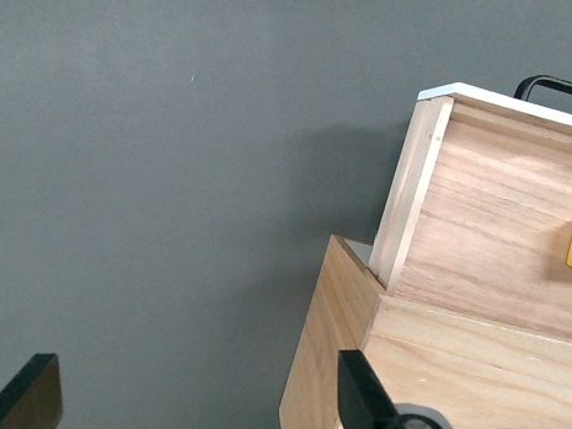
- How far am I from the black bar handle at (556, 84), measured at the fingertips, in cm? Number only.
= 44.2
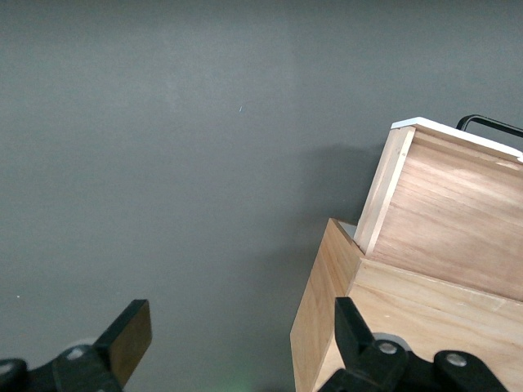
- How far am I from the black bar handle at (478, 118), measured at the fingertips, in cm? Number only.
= 43.1
